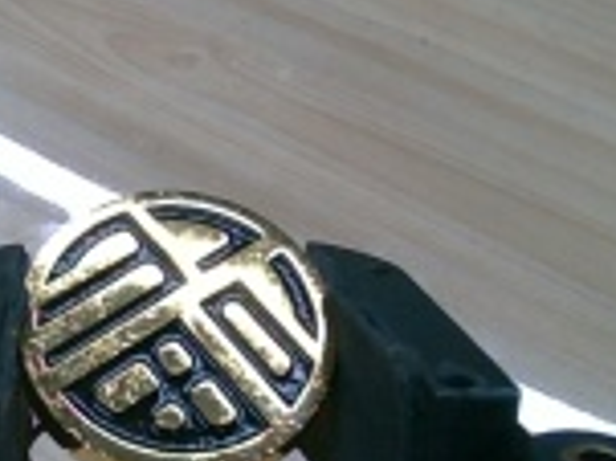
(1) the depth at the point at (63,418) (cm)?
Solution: 7.7
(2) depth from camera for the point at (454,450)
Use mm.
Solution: 75
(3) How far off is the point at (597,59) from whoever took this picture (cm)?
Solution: 30.6
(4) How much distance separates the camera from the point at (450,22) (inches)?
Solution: 11.9
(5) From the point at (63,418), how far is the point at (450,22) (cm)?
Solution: 24.8
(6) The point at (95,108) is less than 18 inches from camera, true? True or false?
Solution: true
